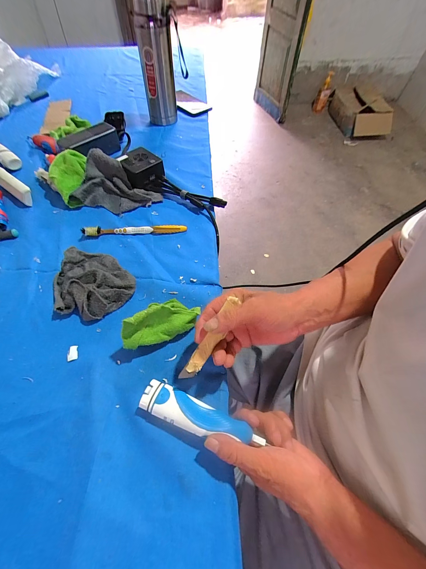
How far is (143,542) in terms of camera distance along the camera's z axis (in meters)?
0.21

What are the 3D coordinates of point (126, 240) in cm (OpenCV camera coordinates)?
(-15.8, -7.6, 42.8)

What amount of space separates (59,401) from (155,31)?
0.74 meters

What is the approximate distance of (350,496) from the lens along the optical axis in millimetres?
230

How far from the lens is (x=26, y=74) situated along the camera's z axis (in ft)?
2.44

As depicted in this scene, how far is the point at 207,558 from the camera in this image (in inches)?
8.20

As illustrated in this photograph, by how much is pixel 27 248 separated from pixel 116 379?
0.985 ft

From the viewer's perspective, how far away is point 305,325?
0.29 m

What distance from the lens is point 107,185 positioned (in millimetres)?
494

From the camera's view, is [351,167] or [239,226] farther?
[351,167]

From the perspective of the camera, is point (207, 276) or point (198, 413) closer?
point (198, 413)

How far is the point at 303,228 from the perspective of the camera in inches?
53.41

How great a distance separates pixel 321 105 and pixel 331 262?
1.52 m

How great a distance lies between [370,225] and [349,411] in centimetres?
141.3

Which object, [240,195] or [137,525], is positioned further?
[240,195]

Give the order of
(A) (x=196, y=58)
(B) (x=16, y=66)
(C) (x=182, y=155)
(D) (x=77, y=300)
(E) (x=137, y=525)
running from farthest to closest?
(A) (x=196, y=58), (B) (x=16, y=66), (C) (x=182, y=155), (D) (x=77, y=300), (E) (x=137, y=525)

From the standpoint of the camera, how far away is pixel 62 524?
212mm

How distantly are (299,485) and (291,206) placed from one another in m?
1.46

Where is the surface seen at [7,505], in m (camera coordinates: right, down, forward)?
(-0.211, 0.227, 0.219)

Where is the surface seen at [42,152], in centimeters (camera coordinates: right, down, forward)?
(-41.5, -31.4, 57.4)

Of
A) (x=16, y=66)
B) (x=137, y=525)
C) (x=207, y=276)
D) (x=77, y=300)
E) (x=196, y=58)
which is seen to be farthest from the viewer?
(x=196, y=58)

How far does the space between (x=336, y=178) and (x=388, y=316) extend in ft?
5.23

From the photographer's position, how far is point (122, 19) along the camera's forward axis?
1977mm
